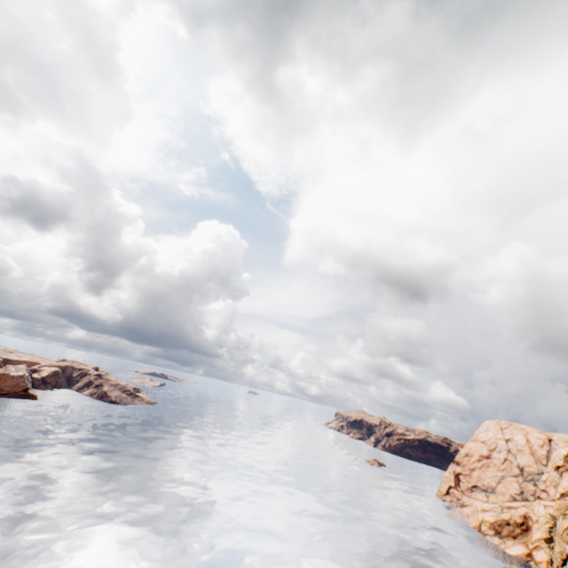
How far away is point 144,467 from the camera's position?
62531mm

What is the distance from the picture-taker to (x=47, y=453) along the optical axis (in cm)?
5853

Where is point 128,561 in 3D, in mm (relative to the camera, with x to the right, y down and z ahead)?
(-18853, 33569, 34375)

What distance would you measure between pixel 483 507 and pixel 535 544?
1413 centimetres

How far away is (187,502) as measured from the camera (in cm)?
5153

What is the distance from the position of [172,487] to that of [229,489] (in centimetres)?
1216

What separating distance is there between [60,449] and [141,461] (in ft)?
55.2

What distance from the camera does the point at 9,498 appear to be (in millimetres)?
41156

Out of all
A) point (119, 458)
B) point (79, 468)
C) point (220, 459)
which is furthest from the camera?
point (220, 459)

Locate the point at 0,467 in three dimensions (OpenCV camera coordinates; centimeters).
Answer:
(-4880, 3154, 4888)

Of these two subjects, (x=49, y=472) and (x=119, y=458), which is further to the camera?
(x=119, y=458)

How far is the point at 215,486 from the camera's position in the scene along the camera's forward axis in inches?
2394

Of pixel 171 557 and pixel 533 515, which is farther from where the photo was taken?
pixel 533 515

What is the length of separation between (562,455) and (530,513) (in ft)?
60.2

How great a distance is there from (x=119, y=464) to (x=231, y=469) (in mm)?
26530

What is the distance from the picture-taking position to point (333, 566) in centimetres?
4259

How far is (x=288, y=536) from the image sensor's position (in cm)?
4803

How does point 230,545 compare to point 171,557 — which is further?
point 230,545

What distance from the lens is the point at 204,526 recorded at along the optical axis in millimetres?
45281

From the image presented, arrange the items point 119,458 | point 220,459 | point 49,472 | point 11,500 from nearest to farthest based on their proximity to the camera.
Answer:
point 11,500, point 49,472, point 119,458, point 220,459

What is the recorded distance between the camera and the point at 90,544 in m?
35.8

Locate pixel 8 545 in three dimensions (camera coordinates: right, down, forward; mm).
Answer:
(-31687, 30054, 32656)

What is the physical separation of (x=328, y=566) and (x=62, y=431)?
230ft
